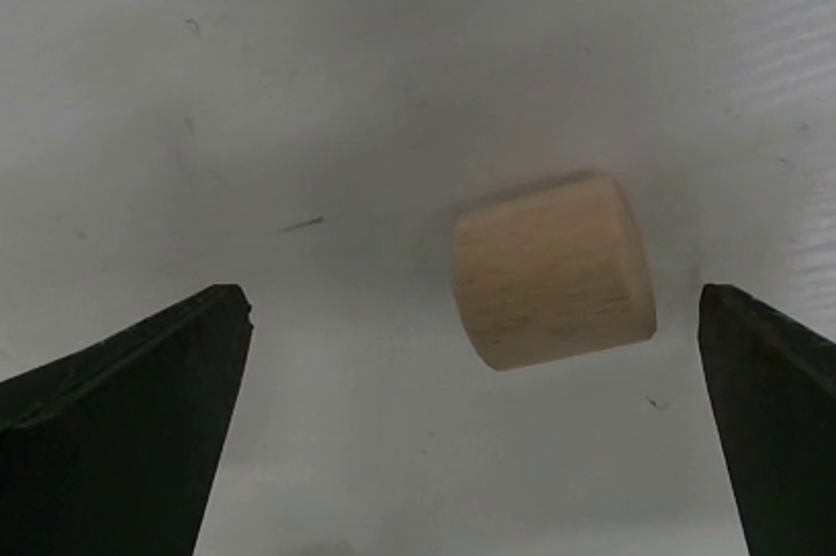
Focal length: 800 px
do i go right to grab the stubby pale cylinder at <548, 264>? yes
